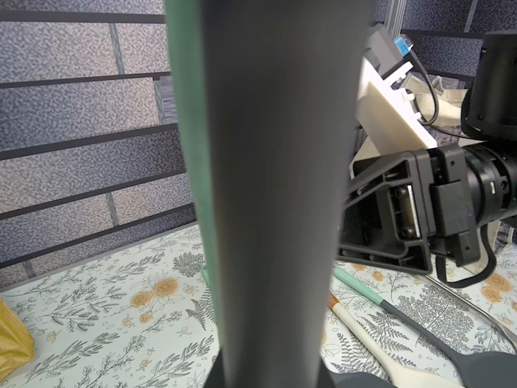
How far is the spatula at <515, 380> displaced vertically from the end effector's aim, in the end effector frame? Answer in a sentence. Looking through the wrist camera, the vertical separation between the gripper's forward line and the spatula at <515, 380> is 27.2 centimeters down.
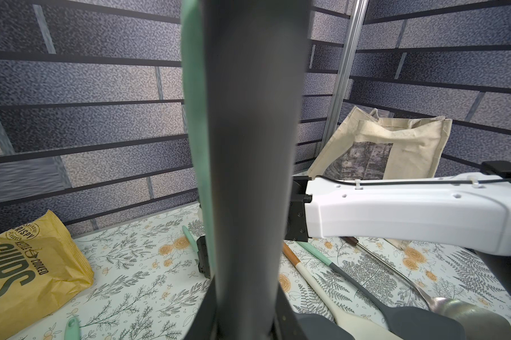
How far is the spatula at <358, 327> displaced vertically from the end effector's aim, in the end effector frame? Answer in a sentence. Looking through the wrist camera, the vertical separation between the gripper's forward line and the spatula at <358, 327> is 29.2 centimeters down.
